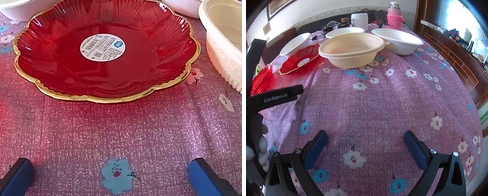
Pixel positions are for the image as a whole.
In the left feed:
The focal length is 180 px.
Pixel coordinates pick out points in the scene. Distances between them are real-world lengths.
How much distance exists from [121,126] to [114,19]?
132 millimetres

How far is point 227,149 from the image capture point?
0.118 metres

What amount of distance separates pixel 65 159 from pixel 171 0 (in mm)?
212

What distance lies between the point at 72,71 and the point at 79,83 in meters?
0.018

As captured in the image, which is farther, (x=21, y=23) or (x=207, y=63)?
(x=21, y=23)

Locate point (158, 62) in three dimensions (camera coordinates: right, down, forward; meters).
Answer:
(0.034, -0.033, 0.163)

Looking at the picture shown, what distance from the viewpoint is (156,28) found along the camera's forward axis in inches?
7.12

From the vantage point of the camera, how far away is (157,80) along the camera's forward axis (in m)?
0.130

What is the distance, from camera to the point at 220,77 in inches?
6.28

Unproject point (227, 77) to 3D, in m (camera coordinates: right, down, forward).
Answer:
(0.096, -0.019, 0.145)

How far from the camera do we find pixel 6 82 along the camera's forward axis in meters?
0.148

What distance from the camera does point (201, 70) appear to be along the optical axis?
0.162m

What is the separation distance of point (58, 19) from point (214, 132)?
18.7 cm

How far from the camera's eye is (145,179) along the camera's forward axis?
0.106 meters

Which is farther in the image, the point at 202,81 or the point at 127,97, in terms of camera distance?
the point at 202,81

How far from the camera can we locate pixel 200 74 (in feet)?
0.522

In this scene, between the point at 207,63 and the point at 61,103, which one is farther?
the point at 207,63
